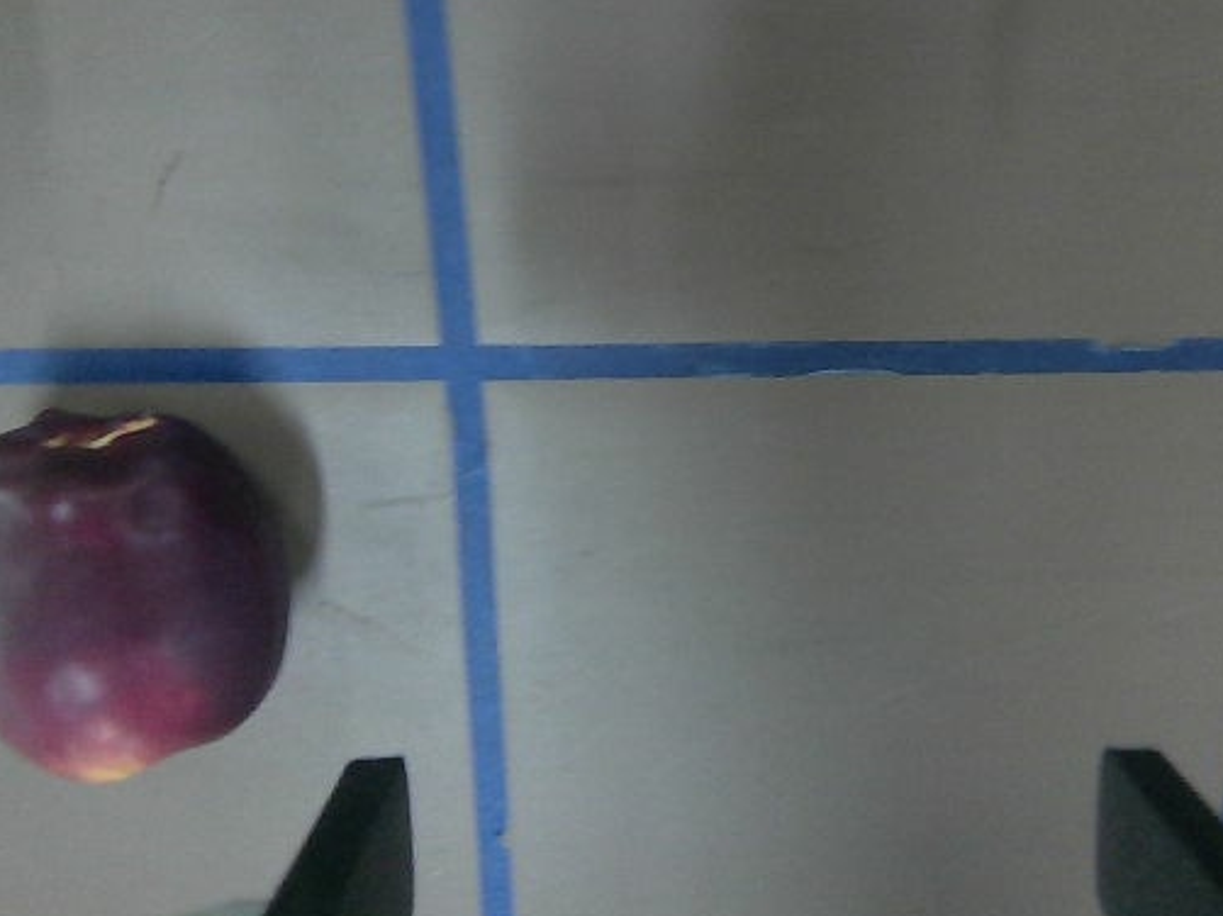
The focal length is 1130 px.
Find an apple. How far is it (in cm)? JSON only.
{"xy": [113, 561], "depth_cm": 25.5}
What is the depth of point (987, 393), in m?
0.32
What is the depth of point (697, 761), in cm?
34.8
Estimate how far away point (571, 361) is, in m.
0.31
